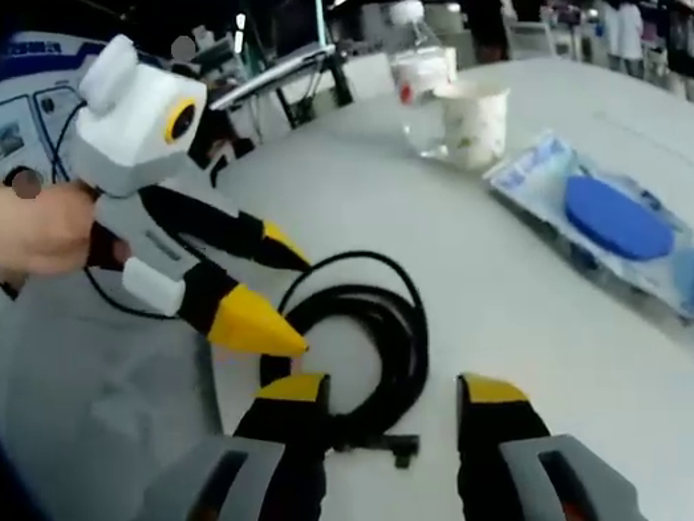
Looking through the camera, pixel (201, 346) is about 21.3 cm away.
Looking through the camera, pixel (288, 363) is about 16.8 cm away.
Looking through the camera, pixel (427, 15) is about 300.5 cm away.
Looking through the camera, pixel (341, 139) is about 41.5 cm away.
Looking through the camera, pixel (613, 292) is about 11.4 cm away.
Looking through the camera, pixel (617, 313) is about 10.5 cm away.
